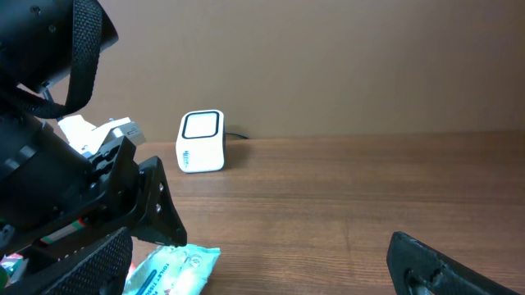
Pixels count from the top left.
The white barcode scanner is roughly 92 millimetres across.
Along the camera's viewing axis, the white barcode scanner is 499 millimetres out.
